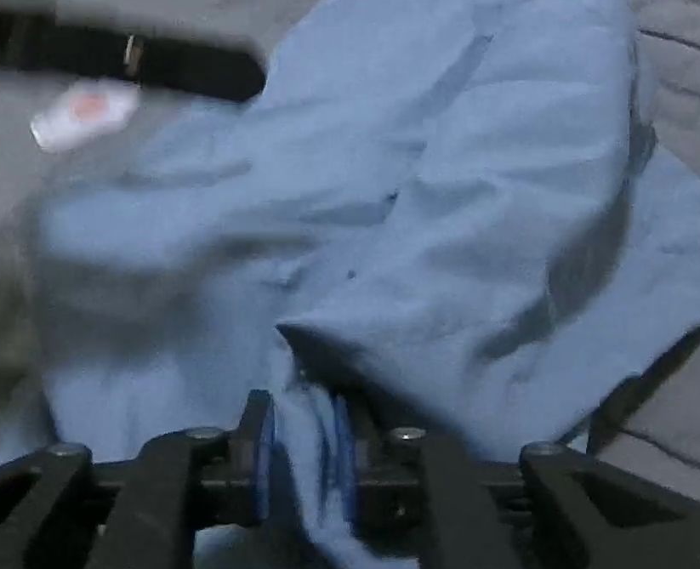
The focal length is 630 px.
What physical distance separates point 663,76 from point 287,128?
7.30 inches

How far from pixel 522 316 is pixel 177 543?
0.116 m

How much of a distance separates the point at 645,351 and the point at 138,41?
0.540 feet

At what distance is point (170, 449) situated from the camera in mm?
94

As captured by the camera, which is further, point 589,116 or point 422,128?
point 422,128

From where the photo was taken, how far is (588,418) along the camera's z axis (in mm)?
163

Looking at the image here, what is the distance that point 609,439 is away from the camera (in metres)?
0.167

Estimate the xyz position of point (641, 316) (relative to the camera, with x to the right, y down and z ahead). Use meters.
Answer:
(0.089, 0.010, 0.178)

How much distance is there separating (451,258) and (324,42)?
0.631 ft

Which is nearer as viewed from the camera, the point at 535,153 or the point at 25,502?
the point at 25,502

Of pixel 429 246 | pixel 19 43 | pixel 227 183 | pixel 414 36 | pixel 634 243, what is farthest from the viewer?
pixel 414 36

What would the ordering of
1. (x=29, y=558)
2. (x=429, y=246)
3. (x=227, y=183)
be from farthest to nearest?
(x=227, y=183) → (x=429, y=246) → (x=29, y=558)

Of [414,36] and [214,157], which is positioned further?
[414,36]

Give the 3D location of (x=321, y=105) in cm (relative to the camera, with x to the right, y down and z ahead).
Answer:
(-1.2, -7.8, 27.0)

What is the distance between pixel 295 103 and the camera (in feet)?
0.926

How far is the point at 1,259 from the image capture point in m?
0.277

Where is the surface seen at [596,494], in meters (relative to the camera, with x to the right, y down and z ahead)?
(0.035, 0.030, 0.083)

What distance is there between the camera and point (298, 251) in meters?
0.208

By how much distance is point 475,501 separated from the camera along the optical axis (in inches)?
3.07

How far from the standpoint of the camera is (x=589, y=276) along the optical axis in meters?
0.182

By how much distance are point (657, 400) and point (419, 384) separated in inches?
3.38

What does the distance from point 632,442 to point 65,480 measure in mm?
156

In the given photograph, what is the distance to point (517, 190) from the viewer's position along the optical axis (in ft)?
0.564
